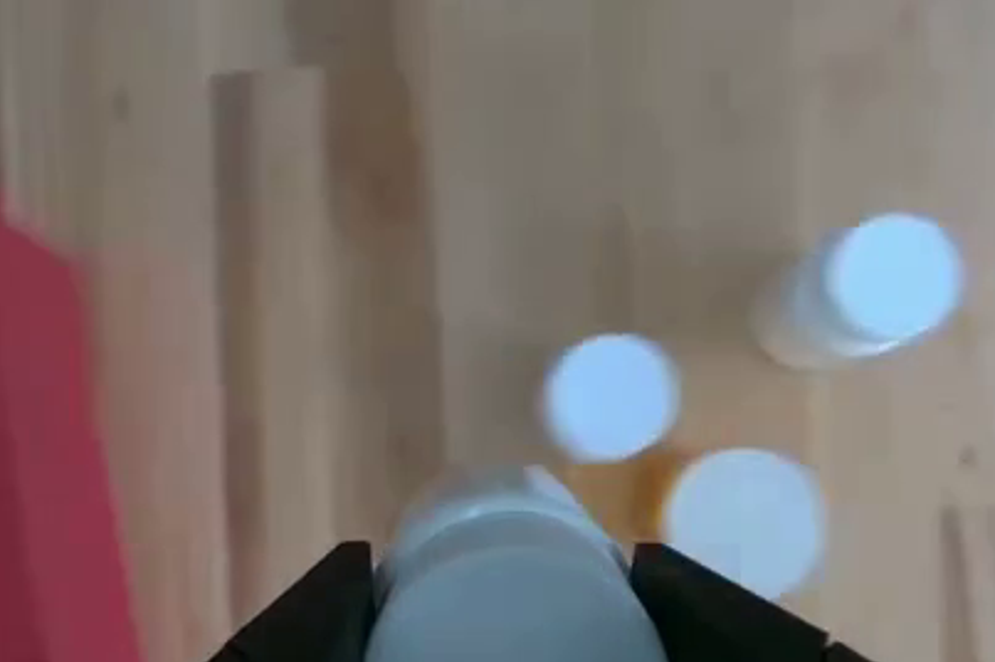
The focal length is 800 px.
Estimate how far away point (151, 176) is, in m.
0.32
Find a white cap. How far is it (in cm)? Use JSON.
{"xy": [608, 406], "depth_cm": 23.0}
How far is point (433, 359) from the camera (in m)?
0.30
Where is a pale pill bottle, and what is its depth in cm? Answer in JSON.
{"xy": [865, 297], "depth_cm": 22.3}
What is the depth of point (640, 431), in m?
0.23
